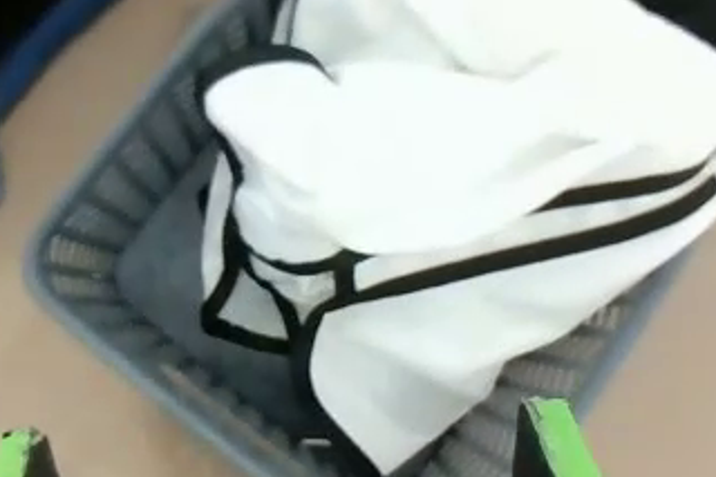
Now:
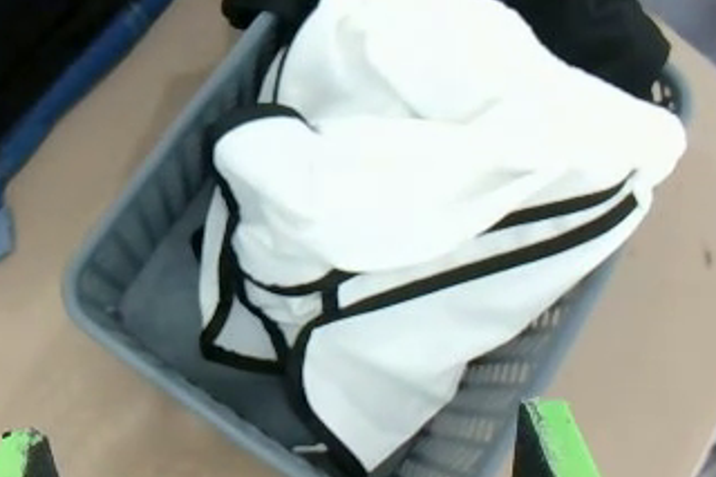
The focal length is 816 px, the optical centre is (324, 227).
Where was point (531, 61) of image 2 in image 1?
[599, 4]
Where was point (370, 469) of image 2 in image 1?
[385, 472]
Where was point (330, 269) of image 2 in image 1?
[339, 249]
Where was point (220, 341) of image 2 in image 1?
[225, 315]
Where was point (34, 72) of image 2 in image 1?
[22, 3]
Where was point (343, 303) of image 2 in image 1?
[360, 285]
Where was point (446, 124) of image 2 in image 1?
[492, 76]
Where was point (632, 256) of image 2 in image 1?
[708, 246]
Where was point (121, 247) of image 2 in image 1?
[103, 208]
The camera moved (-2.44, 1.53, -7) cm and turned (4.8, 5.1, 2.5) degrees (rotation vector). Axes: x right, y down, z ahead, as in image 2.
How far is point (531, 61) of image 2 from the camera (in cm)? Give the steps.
In image 1: (599, 4)
Lens distortion: too large to triangulate
Estimated depth ≈ 41.5 cm
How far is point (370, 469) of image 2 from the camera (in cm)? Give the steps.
In image 1: (385, 472)
Lens distortion: too large to triangulate
Estimated depth ≈ 45.4 cm
